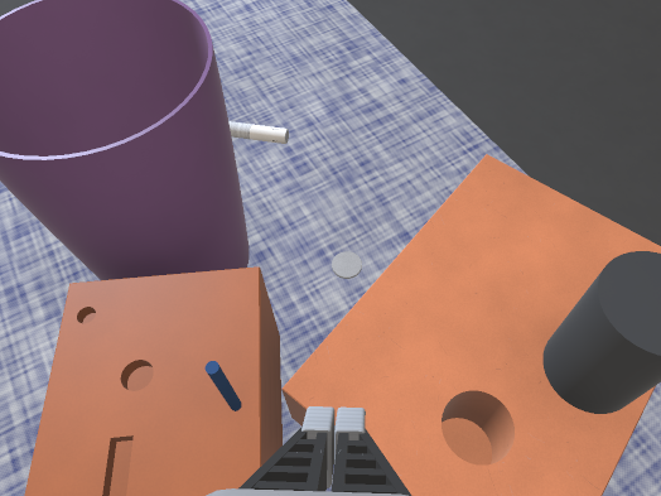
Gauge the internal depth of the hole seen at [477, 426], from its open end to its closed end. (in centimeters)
4cm
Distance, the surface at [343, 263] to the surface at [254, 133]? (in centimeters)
12cm
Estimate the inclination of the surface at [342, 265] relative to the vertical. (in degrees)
90°
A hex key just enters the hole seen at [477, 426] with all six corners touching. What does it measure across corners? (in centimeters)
3cm
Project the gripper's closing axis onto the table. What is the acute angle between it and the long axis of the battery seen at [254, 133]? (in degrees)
8°
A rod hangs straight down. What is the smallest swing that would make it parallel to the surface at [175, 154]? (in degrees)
2°
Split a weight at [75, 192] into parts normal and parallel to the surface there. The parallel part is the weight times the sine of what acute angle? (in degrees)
88°
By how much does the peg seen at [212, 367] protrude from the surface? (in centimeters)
4cm
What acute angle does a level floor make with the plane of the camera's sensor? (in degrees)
33°
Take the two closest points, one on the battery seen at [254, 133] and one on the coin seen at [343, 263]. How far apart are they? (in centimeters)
10cm
